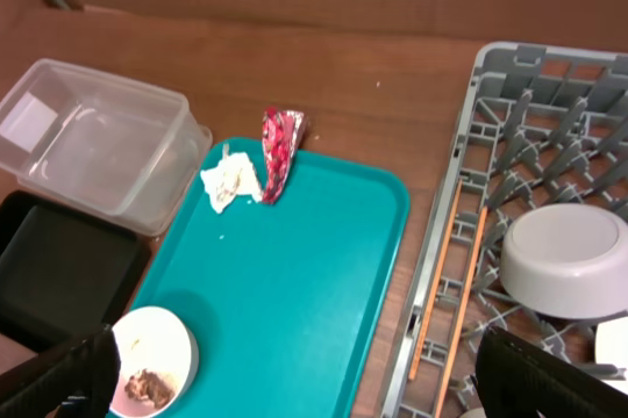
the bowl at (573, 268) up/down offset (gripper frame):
102 mm down
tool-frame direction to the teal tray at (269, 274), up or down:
down
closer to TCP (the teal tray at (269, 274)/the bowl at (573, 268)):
bowl
